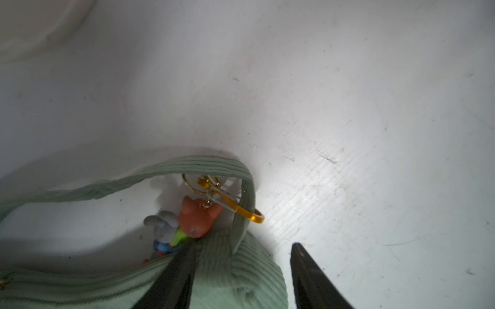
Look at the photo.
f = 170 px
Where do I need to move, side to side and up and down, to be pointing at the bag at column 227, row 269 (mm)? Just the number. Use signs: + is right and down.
(-10, +19)
